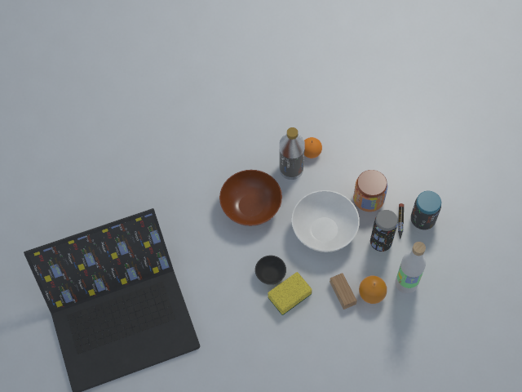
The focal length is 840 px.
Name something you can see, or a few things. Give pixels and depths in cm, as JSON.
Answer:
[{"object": "block", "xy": [342, 291], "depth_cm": 219.3}, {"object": "sponge", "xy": [289, 293], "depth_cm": 218.9}]

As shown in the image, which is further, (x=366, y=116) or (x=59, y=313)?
(x=366, y=116)

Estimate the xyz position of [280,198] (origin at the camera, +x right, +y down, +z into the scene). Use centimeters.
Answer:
(5.4, 0.8, 229.4)

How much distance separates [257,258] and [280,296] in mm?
139

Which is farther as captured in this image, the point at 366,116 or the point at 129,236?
the point at 366,116

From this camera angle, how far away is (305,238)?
2279mm

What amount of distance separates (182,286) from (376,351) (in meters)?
0.534

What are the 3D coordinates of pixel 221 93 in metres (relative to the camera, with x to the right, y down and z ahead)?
(-0.118, -0.306, 2.522)

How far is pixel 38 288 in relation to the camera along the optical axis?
2.244 metres

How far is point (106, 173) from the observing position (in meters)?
2.403

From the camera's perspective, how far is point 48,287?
2154mm

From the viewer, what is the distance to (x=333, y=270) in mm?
2252

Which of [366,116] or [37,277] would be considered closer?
[37,277]

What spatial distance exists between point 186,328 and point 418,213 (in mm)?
680

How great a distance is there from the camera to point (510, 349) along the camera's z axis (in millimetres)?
2144

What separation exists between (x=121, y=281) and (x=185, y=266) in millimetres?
174

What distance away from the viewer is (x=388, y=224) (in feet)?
7.067

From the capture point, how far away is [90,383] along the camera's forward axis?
6.927 ft
